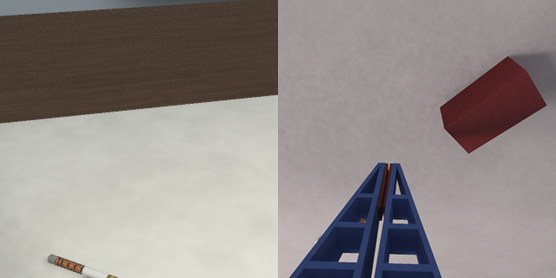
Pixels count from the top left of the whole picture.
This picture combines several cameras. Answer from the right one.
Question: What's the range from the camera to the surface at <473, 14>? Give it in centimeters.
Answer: 13

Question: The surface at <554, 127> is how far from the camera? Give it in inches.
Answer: 7

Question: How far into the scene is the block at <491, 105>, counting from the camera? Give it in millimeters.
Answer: 129

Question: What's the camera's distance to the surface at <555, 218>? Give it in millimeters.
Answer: 244

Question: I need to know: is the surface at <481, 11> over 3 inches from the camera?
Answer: Yes

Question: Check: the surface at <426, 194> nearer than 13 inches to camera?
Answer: Yes

